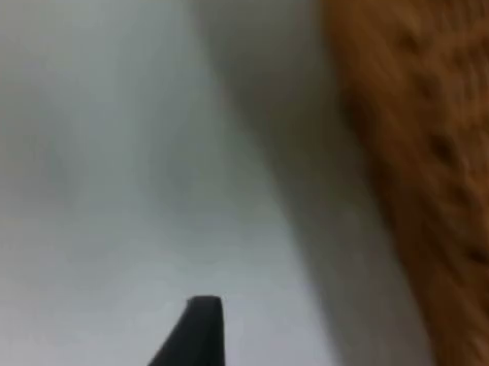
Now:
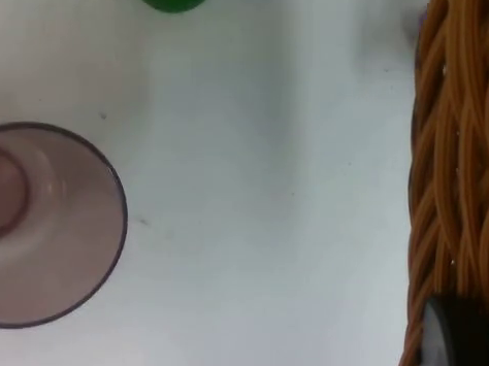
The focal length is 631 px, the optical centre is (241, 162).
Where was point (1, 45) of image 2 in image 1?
out of view
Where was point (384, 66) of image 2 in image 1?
out of view
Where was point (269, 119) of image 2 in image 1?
out of view
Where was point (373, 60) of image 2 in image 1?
out of view
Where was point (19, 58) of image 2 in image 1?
out of view
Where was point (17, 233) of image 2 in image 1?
out of view
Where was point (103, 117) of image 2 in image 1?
out of view
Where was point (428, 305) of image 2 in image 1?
on the gripper
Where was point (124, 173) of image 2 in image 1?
out of view
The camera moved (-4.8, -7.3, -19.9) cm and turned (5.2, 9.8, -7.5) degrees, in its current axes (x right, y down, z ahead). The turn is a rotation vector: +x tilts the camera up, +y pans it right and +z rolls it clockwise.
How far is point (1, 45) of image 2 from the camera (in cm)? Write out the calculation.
Same point in image 1: out of view, so can't triangulate
Depth ≈ 29.8 cm
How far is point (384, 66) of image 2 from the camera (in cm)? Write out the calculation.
Same point in image 1: out of view, so can't triangulate
Depth ≈ 42.0 cm
